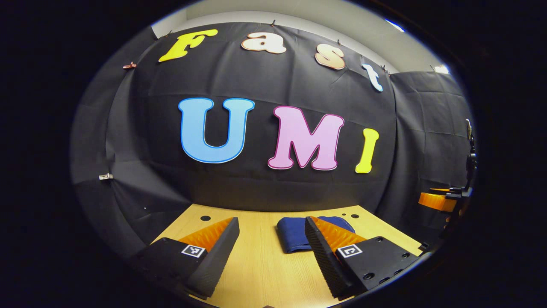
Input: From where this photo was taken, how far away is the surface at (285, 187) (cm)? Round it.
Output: 72
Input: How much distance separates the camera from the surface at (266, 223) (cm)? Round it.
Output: 65
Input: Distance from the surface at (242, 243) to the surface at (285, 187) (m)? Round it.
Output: 0.40
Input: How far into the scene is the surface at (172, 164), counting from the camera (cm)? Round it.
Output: 61
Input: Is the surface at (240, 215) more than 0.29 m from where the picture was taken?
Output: yes
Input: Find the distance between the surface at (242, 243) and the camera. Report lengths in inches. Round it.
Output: 19
